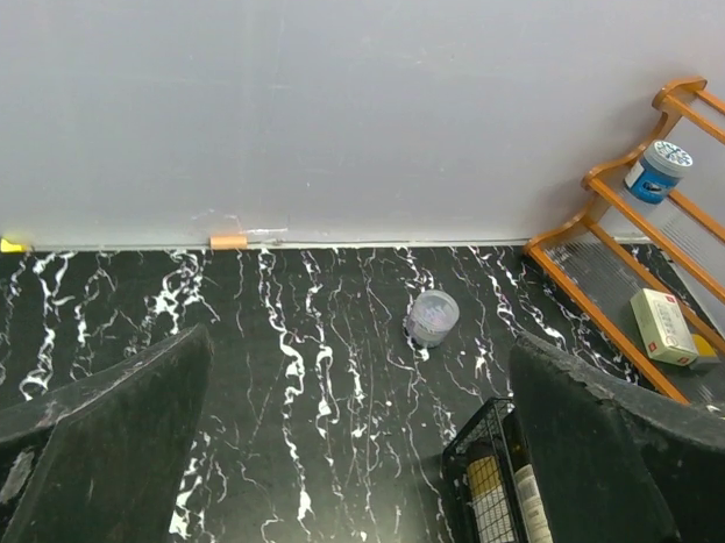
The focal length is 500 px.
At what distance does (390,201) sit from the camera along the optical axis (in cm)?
75.5

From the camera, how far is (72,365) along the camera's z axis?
1.835 feet

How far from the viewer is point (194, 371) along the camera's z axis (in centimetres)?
13.6

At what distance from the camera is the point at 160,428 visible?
11.2 centimetres

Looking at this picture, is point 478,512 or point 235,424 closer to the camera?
point 478,512

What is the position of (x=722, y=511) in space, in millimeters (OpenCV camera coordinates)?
(44, 29, 61)

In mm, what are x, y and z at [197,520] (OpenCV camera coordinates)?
(-162, 244, 487)

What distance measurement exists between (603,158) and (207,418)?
0.682 m

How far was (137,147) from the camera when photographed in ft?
1.957

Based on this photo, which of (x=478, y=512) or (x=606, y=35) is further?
(x=606, y=35)

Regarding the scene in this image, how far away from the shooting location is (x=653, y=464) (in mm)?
75

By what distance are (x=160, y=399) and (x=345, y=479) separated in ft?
1.557

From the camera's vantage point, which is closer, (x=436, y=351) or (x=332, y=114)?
(x=332, y=114)

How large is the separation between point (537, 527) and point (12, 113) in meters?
0.656

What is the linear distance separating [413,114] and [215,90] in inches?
9.65

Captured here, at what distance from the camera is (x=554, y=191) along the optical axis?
2.667ft

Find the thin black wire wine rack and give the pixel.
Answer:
(475,426)

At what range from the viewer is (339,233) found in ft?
2.529
